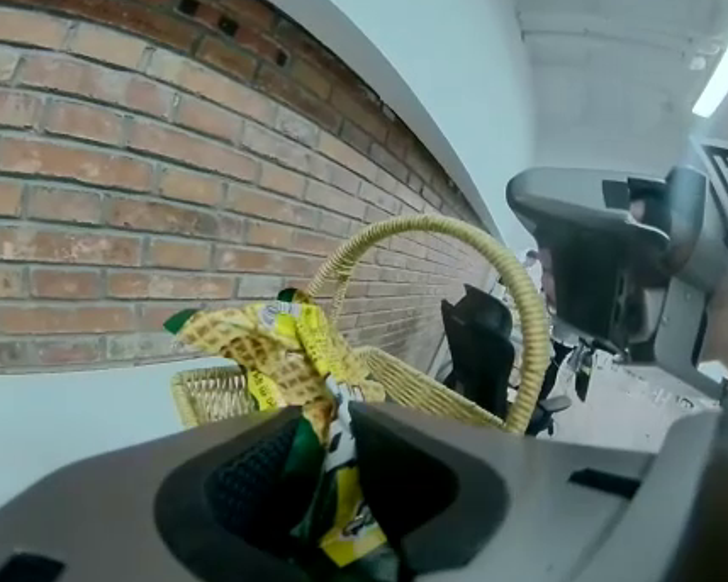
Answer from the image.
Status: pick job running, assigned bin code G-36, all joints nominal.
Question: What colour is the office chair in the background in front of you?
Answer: The office chair is black.

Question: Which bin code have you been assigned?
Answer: My assigned bin code is G-36.

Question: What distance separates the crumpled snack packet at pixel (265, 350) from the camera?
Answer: 10.6 cm.

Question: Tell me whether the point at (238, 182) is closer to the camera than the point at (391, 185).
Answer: Yes.

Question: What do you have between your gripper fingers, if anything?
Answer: I'm gripping a crumpled, mostly yellow and green snack packet.

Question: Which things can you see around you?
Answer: I can see a brick wall, a woven basket with a tall handle, a crumpled packet, an office chair, a ceiling light and some grey robot parts.

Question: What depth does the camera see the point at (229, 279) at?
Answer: 45.5 cm.

